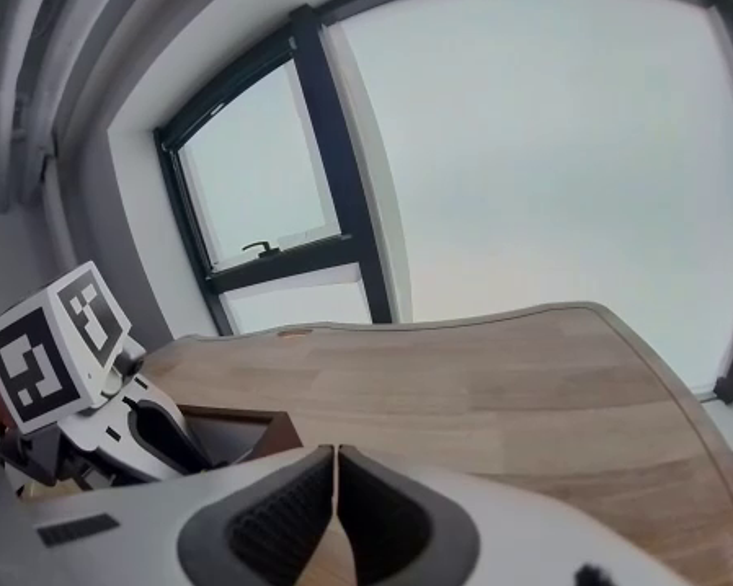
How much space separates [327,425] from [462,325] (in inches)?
12.11

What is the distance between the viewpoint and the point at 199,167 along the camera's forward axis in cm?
100.6

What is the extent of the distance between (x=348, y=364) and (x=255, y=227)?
900 mm

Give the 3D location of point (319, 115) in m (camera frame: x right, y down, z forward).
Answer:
(-0.138, -0.585, 0.719)

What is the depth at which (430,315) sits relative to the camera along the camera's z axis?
940 millimetres

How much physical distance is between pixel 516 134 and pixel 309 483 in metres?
0.949

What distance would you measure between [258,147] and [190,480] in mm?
1146

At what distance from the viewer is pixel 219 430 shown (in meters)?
0.171

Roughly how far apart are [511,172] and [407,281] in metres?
0.504

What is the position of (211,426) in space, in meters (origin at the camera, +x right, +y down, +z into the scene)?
(-0.139, 0.119, 0.175)

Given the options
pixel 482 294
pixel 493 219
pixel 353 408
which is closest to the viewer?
pixel 353 408

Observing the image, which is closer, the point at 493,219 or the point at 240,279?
the point at 493,219

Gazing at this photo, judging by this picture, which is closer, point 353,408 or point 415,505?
point 415,505

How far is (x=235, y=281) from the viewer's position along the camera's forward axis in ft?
3.628

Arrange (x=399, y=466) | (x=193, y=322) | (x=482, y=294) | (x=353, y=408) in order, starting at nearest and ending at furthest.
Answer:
(x=399, y=466)
(x=353, y=408)
(x=482, y=294)
(x=193, y=322)

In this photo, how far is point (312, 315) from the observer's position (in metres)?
1.070

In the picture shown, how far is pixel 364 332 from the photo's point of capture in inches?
20.56

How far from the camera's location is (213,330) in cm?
116.5

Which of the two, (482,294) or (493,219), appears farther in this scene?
(482,294)

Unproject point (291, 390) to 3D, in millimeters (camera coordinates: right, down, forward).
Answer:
(-117, 154, 356)

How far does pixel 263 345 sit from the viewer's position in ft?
1.903

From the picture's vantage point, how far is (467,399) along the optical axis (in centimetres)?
26.6

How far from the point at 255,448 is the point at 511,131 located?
37.78 inches
